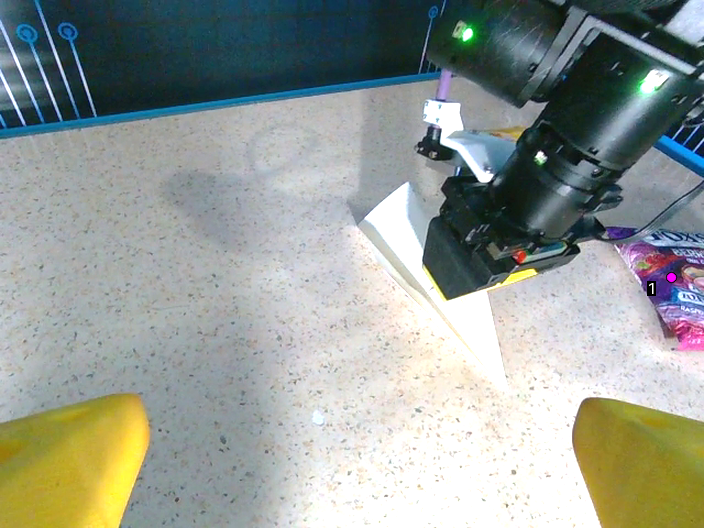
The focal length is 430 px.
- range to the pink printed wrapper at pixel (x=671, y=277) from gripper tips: 43.4 cm
